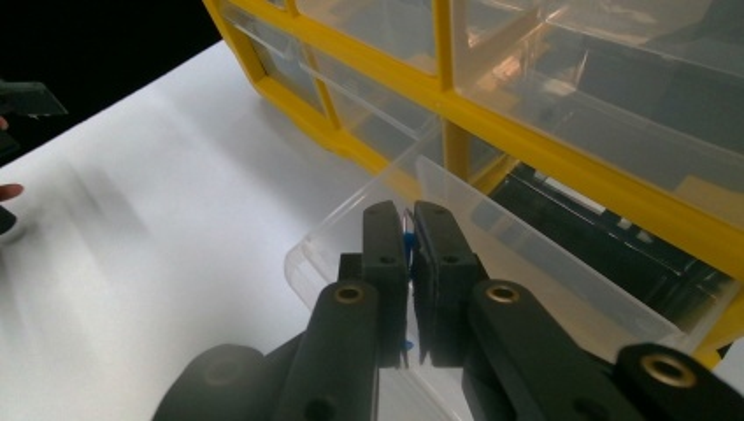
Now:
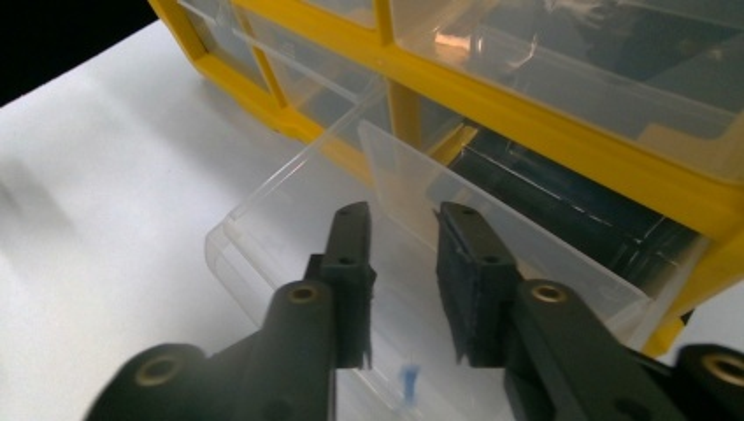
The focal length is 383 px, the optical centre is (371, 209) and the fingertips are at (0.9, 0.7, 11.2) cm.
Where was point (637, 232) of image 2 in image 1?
[677, 264]
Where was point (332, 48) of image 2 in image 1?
[393, 88]
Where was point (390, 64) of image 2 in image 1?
[448, 107]
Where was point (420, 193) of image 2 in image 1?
[465, 218]
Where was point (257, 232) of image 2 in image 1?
[328, 251]
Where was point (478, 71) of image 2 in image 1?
[525, 118]
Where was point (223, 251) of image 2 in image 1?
[299, 267]
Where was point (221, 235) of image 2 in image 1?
[299, 254]
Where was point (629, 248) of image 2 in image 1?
[668, 279]
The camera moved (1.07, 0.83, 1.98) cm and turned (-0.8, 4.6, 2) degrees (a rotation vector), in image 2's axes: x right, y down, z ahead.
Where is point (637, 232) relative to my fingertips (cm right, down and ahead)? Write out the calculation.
Match in image 1: (677, 264)
Lens distortion: small, but there's too little parallax to triangulate reliably
Depth by eye ≈ 19.0 cm
Right of the camera ≈ 13.4 cm
Down from the camera ≈ 1.1 cm
From the fingertips = (right, down, depth) − fingertips = (13.4, 1.1, 19.0) − (0.9, 0.7, 11.2) = (12.5, 0.4, 7.8) cm
Between the fingers? no
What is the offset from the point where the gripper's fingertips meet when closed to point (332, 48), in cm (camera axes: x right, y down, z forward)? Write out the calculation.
Match in image 1: (393, 88)
Lens distortion: small
Corrected for the turn = (393, 88) rotated by (0.8, -4.6, -2) degrees = (358, 82)
Shift in y = 82 − 48 = 34 px
Pixels from centre = 82 − 209 = -127 px
Depth = (focal length × move down − pixels from centre × move ahead) ÷ shift = (383 × 0.83 − (-127) × 1.98) ÷ 34 = (317.89 − (-251.46)) ÷ 34 = 569.35 ÷ 34 = 16.7 cm
Right of the camera = (x − centre x) × depth ÷ focal length = (332 − 371) × 16.7 ÷ 383 = -1.7 cm
Down from the camera = (y − centre y) × depth ÷ focal length = (48 − 209) × 16.7 ÷ 383 = -7.0 cm
From the fingertips = (right, down, depth) − fingertips = (-1.7, -7.0, 16.7) − (0.9, 0.7, 11.2) = (-2.6, -7.7, 5.5) cm
Between the fingers? no
